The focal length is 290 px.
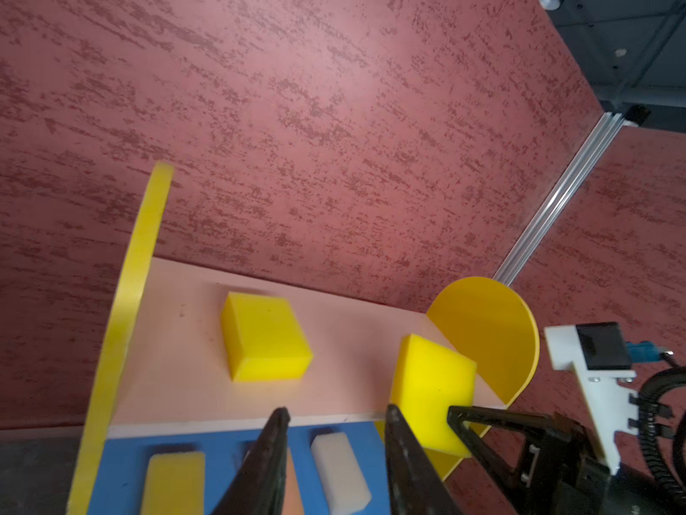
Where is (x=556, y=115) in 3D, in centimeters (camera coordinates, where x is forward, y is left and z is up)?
(62.2, -45.1, 28.1)

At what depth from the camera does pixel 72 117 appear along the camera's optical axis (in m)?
0.325

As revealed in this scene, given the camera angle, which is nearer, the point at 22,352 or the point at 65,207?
the point at 65,207

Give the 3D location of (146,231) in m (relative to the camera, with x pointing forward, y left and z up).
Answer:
(0.171, 0.118, 0.015)

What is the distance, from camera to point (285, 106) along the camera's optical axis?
40.2cm

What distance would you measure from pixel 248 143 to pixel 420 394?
36.5 cm

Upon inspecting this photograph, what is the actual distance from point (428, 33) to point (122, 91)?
1.365ft

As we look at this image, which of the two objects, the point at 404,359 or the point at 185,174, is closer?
the point at 404,359

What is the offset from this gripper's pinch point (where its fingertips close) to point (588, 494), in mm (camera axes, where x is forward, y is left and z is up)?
(84, -151, -83)

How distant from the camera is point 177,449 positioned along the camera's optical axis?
0.427m

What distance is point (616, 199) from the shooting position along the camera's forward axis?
2.198ft

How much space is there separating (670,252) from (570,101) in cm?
34.2

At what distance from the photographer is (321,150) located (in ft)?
1.482

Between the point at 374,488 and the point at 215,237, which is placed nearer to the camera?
the point at 215,237

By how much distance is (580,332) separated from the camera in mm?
221

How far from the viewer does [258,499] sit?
6.1cm

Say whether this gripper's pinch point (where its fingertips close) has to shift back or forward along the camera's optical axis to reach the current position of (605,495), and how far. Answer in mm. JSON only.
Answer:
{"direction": "forward", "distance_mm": 80}

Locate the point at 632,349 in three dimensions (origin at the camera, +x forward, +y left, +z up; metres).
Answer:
(0.209, -0.203, -0.060)

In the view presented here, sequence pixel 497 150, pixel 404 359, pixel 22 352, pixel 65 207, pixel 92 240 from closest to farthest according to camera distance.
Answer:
pixel 404 359 → pixel 65 207 → pixel 92 240 → pixel 22 352 → pixel 497 150

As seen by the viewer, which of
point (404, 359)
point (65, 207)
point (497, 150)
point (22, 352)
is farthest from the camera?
point (497, 150)

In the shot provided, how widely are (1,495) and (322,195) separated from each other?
0.626 m

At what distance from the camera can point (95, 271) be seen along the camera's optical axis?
16.23 inches

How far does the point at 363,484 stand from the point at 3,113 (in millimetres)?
673

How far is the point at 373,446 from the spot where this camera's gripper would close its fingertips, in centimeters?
59.8

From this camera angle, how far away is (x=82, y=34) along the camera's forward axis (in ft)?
0.976

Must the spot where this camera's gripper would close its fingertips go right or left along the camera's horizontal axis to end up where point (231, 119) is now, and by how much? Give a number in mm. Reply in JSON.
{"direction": "left", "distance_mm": 148}

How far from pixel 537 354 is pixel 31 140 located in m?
0.699
